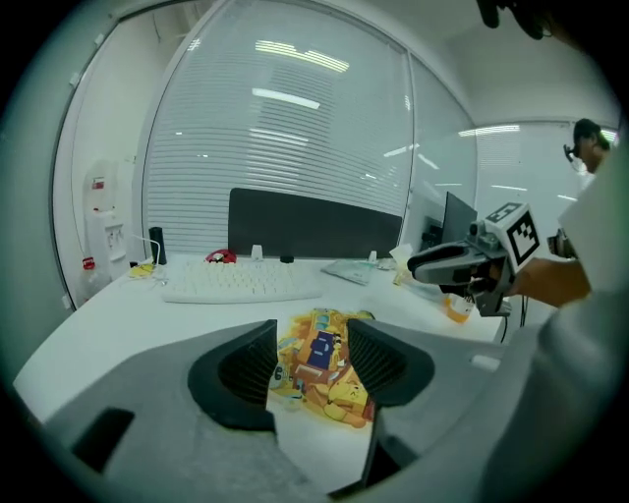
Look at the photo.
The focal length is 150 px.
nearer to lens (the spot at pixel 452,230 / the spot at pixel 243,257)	spot at pixel 243,257
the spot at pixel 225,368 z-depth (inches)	1.8
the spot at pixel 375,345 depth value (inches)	2.5
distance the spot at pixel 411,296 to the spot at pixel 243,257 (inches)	23.7
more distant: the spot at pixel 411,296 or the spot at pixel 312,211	spot at pixel 312,211
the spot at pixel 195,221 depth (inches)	18.0
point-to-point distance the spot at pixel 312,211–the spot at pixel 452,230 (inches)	34.8
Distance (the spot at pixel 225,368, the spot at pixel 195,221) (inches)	23.5
